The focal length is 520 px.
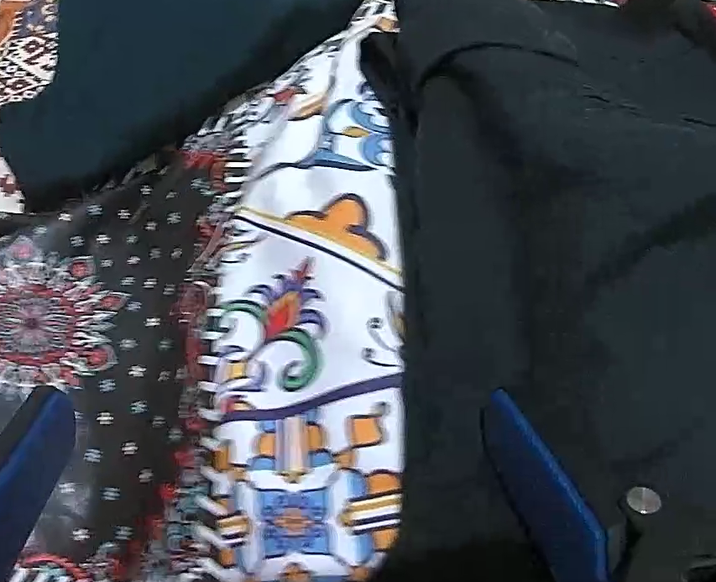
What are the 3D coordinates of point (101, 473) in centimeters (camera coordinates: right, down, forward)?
(-10.5, 8.0, 18.9)

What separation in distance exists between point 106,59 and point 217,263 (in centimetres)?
23.8

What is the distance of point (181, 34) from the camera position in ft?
1.01

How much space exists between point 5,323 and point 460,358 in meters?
0.23

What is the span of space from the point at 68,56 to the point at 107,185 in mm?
141

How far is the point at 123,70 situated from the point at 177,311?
188 mm

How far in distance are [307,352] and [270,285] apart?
31 millimetres

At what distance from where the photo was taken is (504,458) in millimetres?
100

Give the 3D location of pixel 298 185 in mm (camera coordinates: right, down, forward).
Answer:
(-22, -40, 190)

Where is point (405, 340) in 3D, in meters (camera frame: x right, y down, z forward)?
(0.013, 0.014, 0.141)

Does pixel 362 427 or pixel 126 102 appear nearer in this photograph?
pixel 362 427

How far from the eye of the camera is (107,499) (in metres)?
0.18

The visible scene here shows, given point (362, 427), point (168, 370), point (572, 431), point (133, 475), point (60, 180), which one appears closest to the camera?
point (572, 431)

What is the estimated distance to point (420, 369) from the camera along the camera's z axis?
134mm

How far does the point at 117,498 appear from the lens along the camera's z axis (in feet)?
0.60

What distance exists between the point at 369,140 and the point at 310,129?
0.103 feet

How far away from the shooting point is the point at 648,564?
56 mm

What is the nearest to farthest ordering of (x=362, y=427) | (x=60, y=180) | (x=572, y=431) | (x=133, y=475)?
(x=572, y=431)
(x=362, y=427)
(x=133, y=475)
(x=60, y=180)

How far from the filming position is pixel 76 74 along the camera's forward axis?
1.017 ft

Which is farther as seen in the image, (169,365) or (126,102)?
(126,102)

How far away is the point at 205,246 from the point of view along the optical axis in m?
0.24

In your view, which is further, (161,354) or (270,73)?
(270,73)

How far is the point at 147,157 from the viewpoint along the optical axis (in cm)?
29.0
